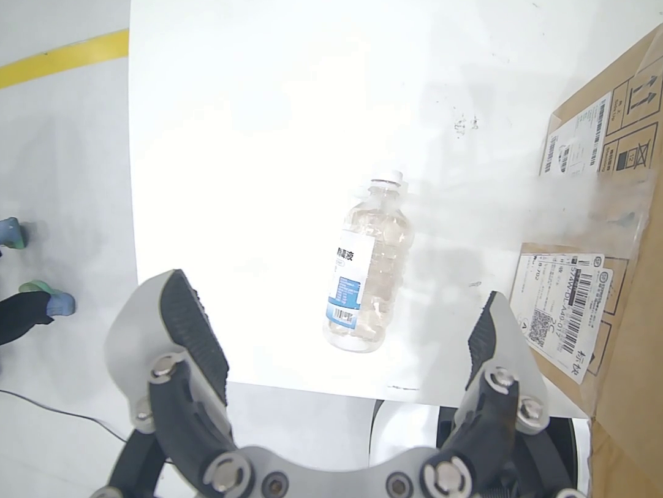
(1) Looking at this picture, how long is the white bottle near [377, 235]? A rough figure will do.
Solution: 20 centimeters
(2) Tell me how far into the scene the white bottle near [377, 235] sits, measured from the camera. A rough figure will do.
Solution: 28 centimeters
